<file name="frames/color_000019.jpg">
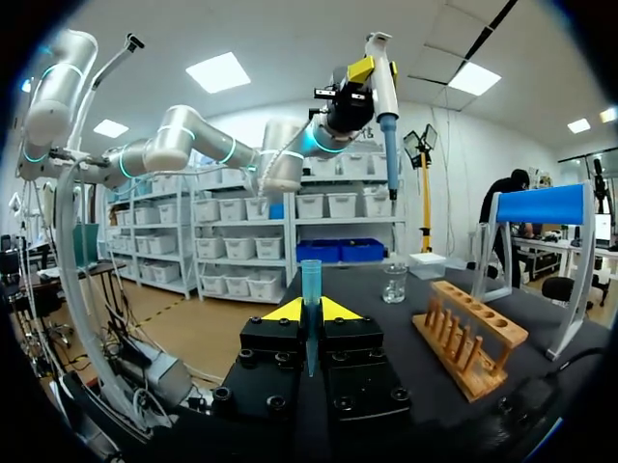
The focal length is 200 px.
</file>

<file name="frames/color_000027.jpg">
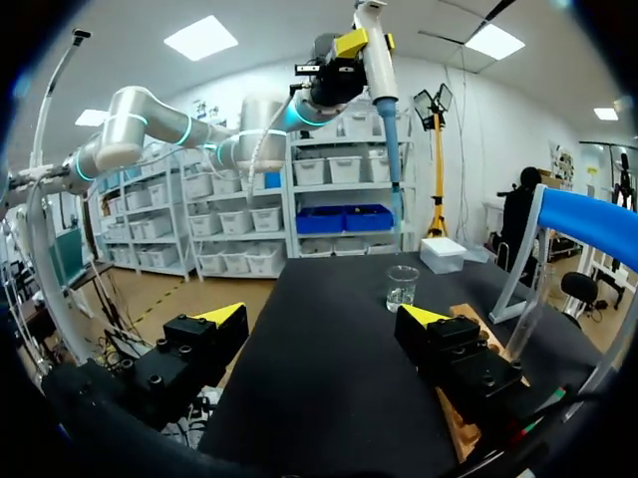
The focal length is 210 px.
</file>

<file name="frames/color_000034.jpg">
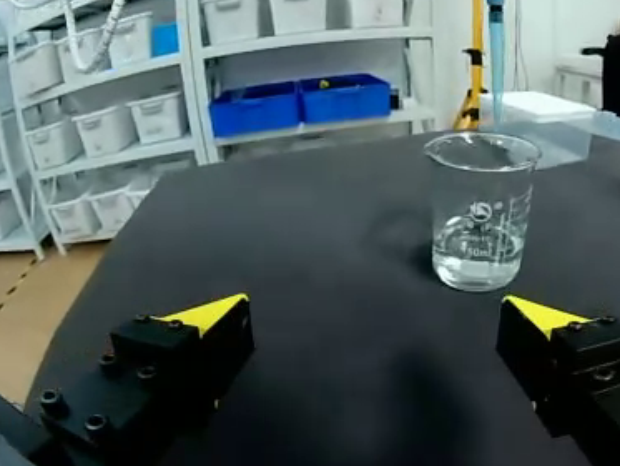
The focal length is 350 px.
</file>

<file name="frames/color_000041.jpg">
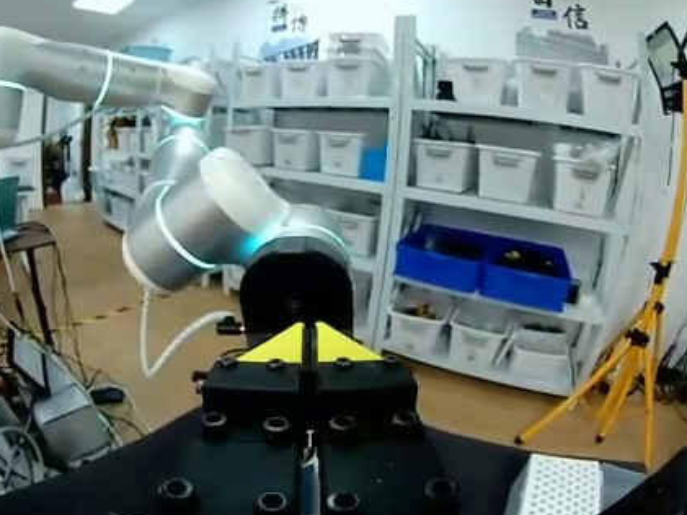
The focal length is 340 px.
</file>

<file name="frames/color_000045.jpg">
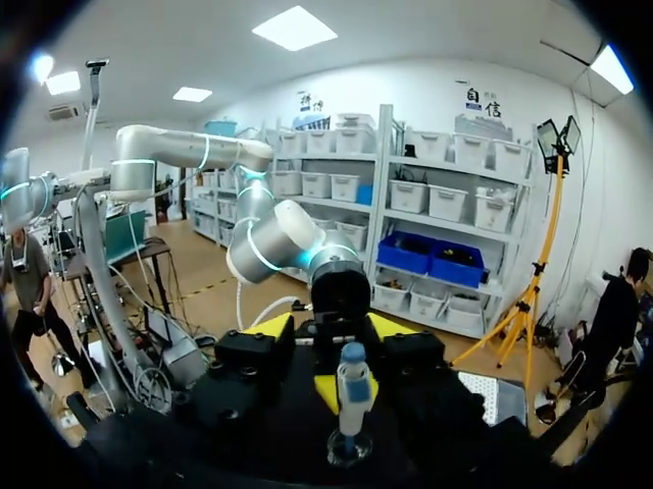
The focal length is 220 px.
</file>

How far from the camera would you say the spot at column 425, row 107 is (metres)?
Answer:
1.66
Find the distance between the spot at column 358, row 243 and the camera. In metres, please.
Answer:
1.85
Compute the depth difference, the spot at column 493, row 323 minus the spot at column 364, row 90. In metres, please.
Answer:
-0.69
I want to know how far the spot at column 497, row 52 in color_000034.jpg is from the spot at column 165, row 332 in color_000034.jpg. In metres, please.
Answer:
0.20
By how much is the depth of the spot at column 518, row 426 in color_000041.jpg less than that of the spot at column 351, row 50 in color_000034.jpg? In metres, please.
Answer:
0.57
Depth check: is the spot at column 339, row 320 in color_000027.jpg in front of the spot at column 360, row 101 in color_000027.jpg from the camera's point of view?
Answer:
yes
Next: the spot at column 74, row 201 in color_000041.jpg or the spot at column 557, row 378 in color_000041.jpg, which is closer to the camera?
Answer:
spot at column 557, row 378 in color_000041.jpg
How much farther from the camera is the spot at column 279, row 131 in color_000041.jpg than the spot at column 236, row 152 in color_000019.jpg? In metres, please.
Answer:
1.24
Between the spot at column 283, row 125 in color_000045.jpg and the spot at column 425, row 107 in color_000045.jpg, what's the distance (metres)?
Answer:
1.87
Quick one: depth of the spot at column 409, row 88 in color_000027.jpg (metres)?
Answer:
1.92
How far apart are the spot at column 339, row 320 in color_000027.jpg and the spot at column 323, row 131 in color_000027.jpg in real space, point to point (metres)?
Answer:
1.75
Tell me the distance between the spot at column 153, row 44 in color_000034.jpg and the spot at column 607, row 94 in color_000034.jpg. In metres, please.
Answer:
2.14
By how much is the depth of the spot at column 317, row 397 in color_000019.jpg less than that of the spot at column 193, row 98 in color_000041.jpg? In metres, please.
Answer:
0.37
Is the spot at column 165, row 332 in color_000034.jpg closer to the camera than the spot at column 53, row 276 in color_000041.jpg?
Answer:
yes
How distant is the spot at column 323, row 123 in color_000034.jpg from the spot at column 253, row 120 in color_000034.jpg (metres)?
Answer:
0.32
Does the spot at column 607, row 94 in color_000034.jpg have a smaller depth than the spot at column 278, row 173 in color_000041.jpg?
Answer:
yes
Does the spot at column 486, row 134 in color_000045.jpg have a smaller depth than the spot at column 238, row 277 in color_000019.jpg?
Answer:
yes
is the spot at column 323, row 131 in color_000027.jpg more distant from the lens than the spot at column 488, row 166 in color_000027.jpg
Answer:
no
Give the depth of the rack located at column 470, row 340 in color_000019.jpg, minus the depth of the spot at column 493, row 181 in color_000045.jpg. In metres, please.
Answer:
-1.17
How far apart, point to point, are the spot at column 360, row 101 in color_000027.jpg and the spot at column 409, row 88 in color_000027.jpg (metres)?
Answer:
0.66
